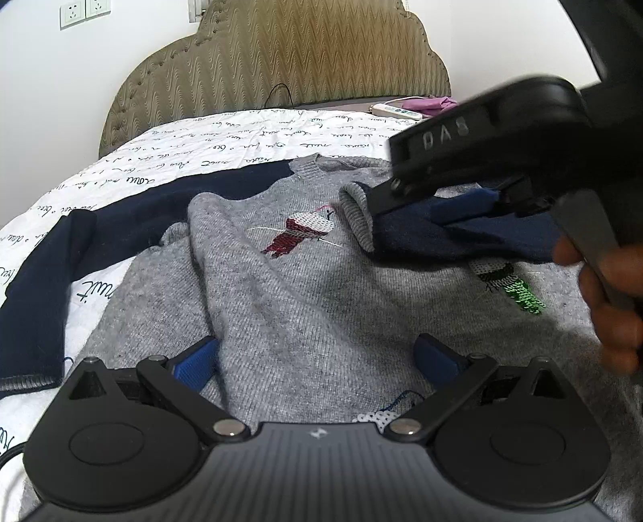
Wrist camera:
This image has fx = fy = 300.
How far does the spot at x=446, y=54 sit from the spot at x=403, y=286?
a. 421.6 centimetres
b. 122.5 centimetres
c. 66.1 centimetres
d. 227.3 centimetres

d.

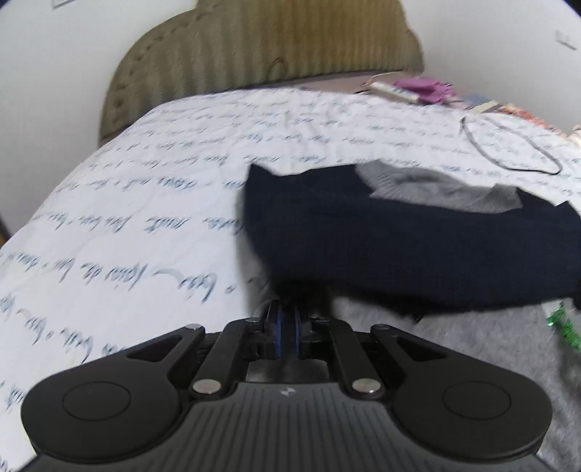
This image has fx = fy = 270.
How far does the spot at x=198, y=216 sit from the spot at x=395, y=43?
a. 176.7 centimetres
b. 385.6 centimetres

a.

